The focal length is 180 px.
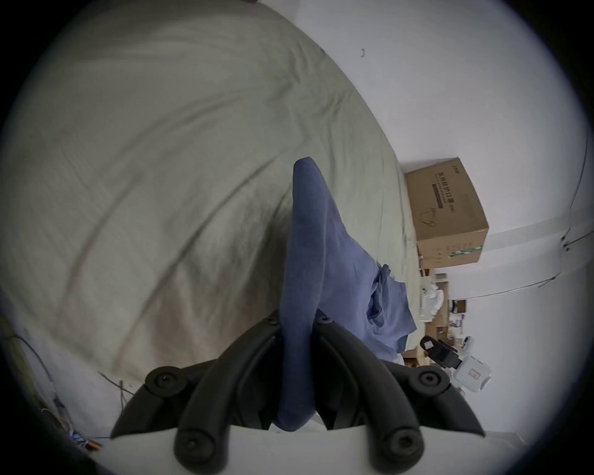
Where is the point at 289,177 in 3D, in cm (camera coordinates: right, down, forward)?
(-0.9, -6.6, 18.3)

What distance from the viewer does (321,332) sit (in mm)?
79

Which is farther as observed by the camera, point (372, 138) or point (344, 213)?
point (372, 138)

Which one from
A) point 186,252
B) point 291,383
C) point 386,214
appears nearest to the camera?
point 291,383

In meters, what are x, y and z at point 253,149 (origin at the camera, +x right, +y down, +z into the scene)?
(-0.042, -0.086, 0.153)

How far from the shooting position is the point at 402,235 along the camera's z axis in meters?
0.569

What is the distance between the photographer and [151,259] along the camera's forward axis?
0.083m

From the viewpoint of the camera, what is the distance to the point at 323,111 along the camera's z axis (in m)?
0.286

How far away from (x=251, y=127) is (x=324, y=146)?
137 mm

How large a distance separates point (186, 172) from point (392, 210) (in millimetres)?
564

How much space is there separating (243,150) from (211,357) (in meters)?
0.172

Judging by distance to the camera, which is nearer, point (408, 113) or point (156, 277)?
point (156, 277)

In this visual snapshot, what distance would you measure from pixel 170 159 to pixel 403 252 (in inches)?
25.52

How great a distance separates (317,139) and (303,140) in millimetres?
43

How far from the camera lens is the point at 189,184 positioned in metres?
0.107

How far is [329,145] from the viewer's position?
0.882ft

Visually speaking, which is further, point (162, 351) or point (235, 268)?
point (235, 268)

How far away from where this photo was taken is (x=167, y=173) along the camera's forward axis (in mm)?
95

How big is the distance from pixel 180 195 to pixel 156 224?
0.084ft

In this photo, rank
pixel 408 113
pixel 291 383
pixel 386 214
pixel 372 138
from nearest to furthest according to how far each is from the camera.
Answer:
pixel 291 383, pixel 386 214, pixel 372 138, pixel 408 113

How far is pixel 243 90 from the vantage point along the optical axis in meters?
0.152

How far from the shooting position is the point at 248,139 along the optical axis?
0.150m

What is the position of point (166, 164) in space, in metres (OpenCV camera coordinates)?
(-0.091, -0.052, 0.094)
